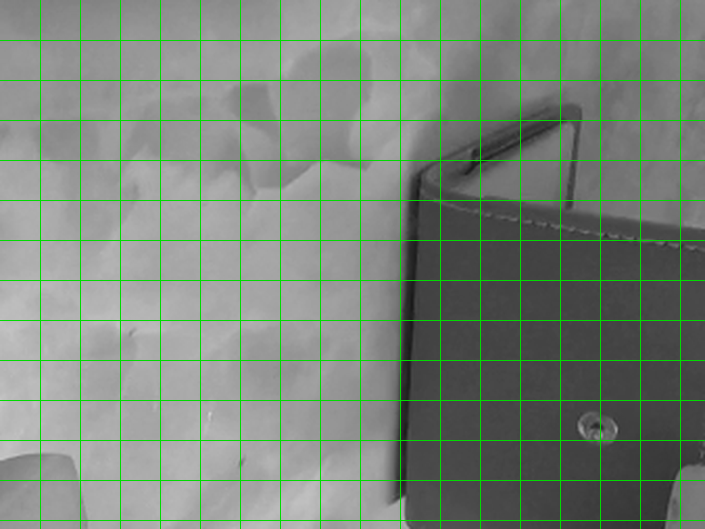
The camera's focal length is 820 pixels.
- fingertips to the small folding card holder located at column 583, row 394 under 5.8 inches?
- yes
